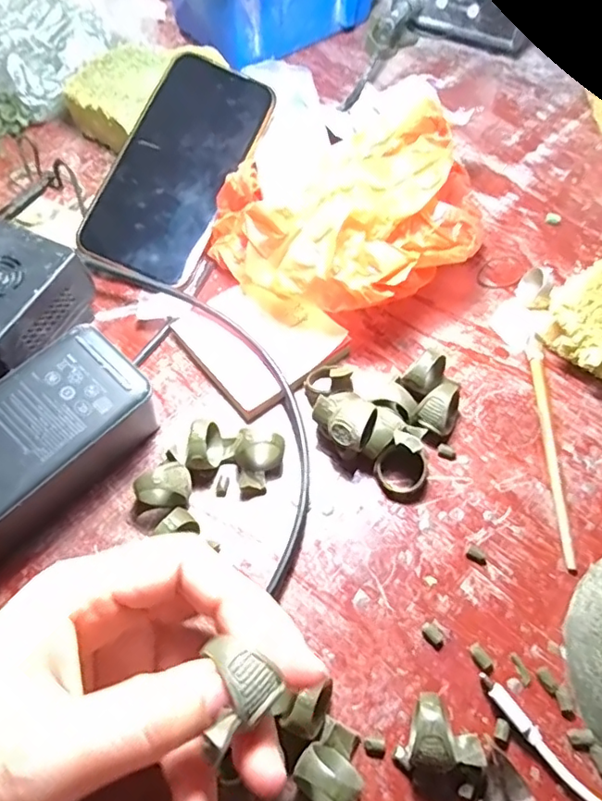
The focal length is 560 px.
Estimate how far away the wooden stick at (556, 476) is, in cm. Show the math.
Edge pixels: (534, 355), (570, 572)
Real span ≈ 11.8 cm
Span in the image = sqrt((570 - 534)^2 + (572 - 355)^2) = 220 px
Distance from the camera = focal length * real span / span in the image = 560 * 11.8 / 220 = 30.0 cm
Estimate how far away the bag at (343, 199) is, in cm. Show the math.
Edge pixels: (209, 256), (452, 132)
Real span ≈ 16.8 cm
Span in the image = sqrt((452 - 209)^2 + (256 - 132)^2) = 273 px
Distance from the camera = focal length * real span / span in the image = 560 * 16.8 / 273 = 34.5 cm
